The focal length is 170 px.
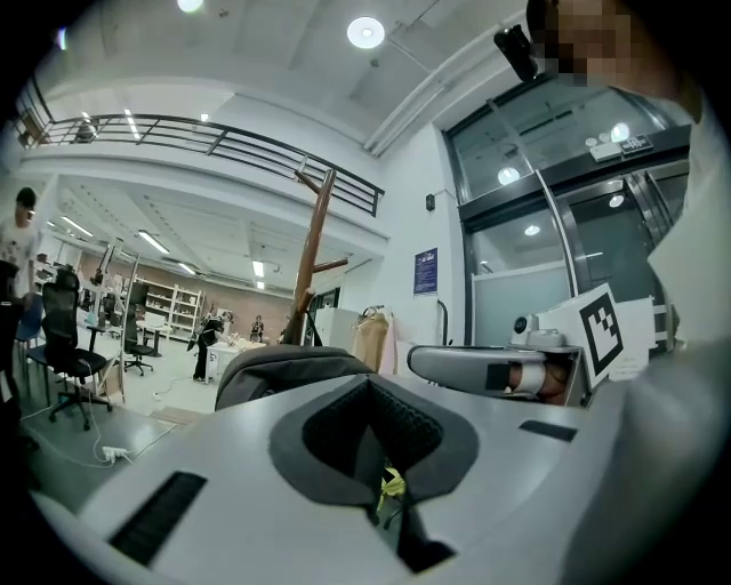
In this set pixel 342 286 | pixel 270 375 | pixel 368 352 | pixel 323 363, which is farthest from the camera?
pixel 342 286

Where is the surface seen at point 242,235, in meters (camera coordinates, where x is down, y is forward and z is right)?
(-0.986, 2.567, -2.159)

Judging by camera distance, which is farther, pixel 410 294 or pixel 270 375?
pixel 410 294

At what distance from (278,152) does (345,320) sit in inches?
107.60

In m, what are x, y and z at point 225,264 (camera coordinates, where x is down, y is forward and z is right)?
(-0.804, 4.168, -4.078)

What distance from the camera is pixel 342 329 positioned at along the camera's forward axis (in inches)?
98.68

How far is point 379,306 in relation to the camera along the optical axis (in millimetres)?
1671

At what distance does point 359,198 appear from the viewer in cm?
264.8

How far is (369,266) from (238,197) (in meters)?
2.056

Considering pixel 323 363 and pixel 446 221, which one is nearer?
pixel 323 363

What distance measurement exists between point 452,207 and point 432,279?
90.1 cm

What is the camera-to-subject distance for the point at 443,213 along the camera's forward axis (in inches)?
65.97

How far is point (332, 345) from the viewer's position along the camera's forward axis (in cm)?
240.3

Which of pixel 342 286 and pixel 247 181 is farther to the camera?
pixel 342 286

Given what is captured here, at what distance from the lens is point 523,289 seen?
3.979 feet

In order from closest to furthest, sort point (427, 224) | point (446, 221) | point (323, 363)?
point (323, 363)
point (446, 221)
point (427, 224)

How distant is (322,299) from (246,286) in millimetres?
2892

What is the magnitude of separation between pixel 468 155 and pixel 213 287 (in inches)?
302.30

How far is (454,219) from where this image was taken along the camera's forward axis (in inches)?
66.33

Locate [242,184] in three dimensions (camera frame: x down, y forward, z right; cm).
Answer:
(-123.3, 153.3, -141.0)

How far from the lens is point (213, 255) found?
3.536 m

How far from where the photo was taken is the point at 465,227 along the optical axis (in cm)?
174.4

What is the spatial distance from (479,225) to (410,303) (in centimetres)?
132.6
